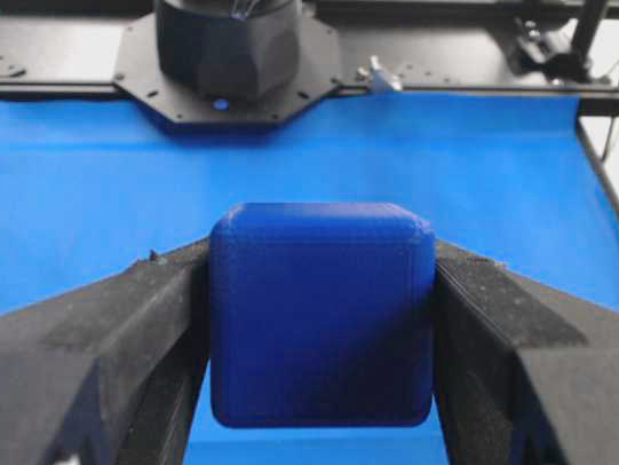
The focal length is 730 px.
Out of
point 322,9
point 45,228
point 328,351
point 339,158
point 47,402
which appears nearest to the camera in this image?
point 47,402

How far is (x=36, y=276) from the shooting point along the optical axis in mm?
499

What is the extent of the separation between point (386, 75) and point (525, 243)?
0.640 ft

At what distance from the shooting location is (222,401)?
0.459 feet

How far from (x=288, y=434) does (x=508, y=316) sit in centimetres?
34.6

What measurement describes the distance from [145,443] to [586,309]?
76 mm

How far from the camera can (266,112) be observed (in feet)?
1.96

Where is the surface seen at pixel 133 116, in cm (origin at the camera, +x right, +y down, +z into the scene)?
(-14.9, -9.9, 61.6)

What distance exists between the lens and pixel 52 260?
1.672 feet

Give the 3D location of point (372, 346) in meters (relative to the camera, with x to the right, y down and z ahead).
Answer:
(0.012, 0.021, 0.137)

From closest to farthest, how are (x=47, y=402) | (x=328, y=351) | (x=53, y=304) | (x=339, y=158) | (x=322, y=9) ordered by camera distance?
(x=47, y=402), (x=53, y=304), (x=328, y=351), (x=339, y=158), (x=322, y=9)

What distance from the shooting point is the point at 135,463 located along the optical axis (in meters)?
0.12

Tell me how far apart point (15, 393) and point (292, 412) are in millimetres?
60

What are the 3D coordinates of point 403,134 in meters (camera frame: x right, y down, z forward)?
(0.080, -0.084, 0.623)

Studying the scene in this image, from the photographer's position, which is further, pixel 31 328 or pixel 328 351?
pixel 328 351

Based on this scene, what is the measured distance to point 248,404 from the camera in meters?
0.14

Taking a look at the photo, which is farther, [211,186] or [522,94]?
[522,94]

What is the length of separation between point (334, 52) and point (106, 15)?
0.24 meters

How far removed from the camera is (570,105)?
0.64m

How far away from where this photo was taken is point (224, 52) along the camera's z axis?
22.90 inches

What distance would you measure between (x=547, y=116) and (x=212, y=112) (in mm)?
292

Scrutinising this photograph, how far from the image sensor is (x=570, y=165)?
0.61 metres

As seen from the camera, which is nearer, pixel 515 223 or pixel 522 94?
pixel 515 223
